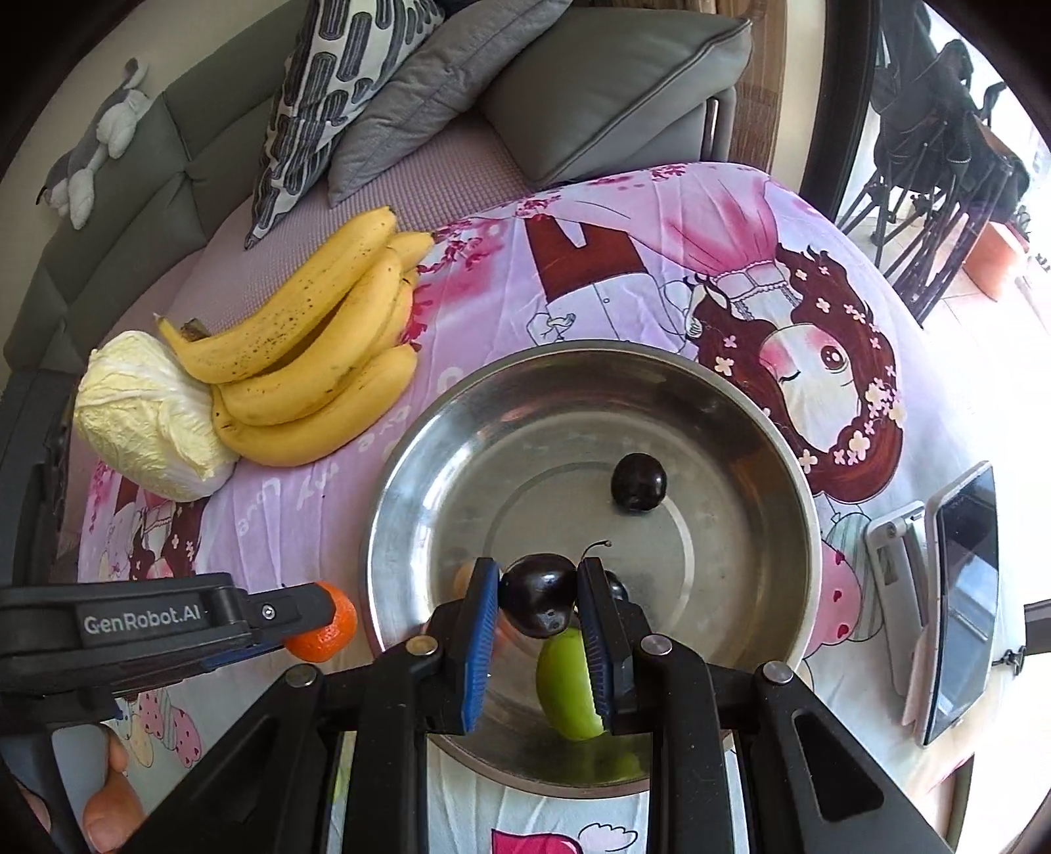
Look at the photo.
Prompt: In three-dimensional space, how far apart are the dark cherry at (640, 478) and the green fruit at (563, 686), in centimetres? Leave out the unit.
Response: 10.6

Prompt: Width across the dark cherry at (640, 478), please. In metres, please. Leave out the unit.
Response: 0.028

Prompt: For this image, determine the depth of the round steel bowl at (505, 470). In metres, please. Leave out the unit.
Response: 0.234

